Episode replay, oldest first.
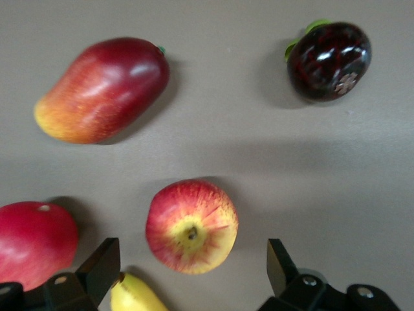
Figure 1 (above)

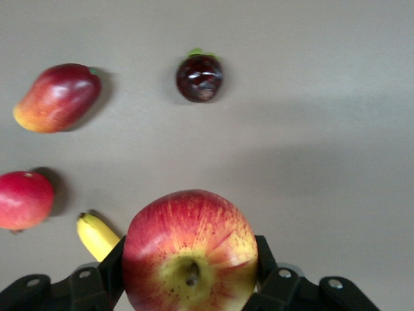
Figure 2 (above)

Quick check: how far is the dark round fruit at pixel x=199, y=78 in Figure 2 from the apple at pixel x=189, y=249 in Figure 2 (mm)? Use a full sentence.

Between the dark round fruit at pixel x=199, y=78 in Figure 2 and the apple at pixel x=189, y=249 in Figure 2, the distance is 231 millimeters.

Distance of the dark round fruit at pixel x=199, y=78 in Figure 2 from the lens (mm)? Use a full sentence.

The depth of the dark round fruit at pixel x=199, y=78 in Figure 2 is 299 millimeters.

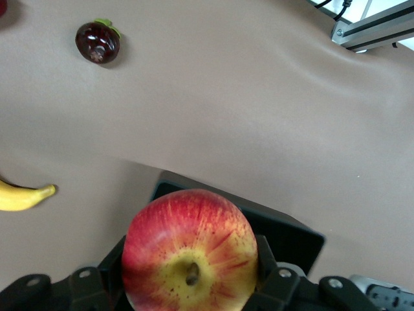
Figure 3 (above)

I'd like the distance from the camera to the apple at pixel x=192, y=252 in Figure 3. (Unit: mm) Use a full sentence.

The apple at pixel x=192, y=252 in Figure 3 lies at roughly 115 millimeters from the camera.

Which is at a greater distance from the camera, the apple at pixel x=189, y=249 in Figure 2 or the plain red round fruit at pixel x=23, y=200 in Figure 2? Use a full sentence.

Of the apple at pixel x=189, y=249 in Figure 2 and the plain red round fruit at pixel x=23, y=200 in Figure 2, the more remote from the camera is the plain red round fruit.

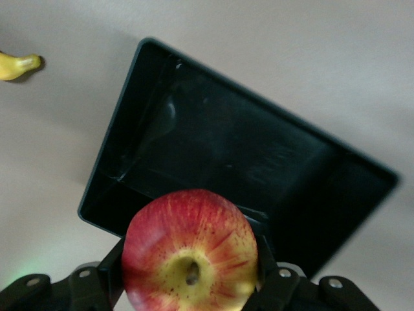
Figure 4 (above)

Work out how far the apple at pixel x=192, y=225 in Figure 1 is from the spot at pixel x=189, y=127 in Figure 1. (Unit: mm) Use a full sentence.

The Euclidean distance from the apple at pixel x=192, y=225 in Figure 1 to the spot at pixel x=189, y=127 in Figure 1 measures 97 millimeters.

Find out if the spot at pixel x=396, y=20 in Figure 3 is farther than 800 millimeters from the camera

no

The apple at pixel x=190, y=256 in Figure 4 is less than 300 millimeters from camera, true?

yes

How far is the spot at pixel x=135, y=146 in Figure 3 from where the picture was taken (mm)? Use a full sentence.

The range from the camera to the spot at pixel x=135, y=146 in Figure 3 is 456 millimeters.

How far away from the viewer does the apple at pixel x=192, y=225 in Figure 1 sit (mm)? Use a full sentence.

Seen from the camera, the apple at pixel x=192, y=225 in Figure 1 lies at a depth of 184 millimeters.

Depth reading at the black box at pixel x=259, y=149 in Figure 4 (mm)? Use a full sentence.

Relative to the camera, the black box at pixel x=259, y=149 in Figure 4 sits at a depth of 380 millimeters.

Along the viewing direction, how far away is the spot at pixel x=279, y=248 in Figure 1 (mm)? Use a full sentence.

The range from the camera to the spot at pixel x=279, y=248 in Figure 1 is 137 millimeters.

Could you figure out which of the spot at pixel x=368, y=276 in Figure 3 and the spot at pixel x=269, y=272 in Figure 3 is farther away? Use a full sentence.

Between the spot at pixel x=269, y=272 in Figure 3 and the spot at pixel x=368, y=276 in Figure 3, the one that lies farther from the camera is the spot at pixel x=368, y=276 in Figure 3.

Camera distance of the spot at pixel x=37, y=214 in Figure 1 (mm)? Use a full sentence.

The spot at pixel x=37, y=214 in Figure 1 sits 202 millimeters from the camera.

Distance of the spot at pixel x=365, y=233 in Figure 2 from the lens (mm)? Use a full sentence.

The spot at pixel x=365, y=233 in Figure 2 is at a depth of 388 millimeters.

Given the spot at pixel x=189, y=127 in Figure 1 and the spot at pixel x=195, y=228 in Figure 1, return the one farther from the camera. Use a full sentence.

Out of the spot at pixel x=189, y=127 in Figure 1 and the spot at pixel x=195, y=228 in Figure 1, the one further from the camera is the spot at pixel x=189, y=127 in Figure 1.

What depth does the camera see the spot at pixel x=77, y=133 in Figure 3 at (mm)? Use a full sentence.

The spot at pixel x=77, y=133 in Figure 3 lies at roughly 434 millimeters from the camera.

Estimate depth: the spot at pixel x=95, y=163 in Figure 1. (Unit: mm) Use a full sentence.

Relative to the camera, the spot at pixel x=95, y=163 in Figure 1 sits at a depth of 248 millimeters.

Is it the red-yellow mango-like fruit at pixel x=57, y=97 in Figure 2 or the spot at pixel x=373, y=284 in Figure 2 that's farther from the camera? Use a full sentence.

Between the red-yellow mango-like fruit at pixel x=57, y=97 in Figure 2 and the spot at pixel x=373, y=284 in Figure 2, the object deeper in the scene is the spot at pixel x=373, y=284 in Figure 2.

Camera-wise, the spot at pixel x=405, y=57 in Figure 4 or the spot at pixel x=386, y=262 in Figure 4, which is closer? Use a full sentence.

Of the spot at pixel x=405, y=57 in Figure 4 and the spot at pixel x=386, y=262 in Figure 4, the one in front from the camera's view is the spot at pixel x=405, y=57 in Figure 4.

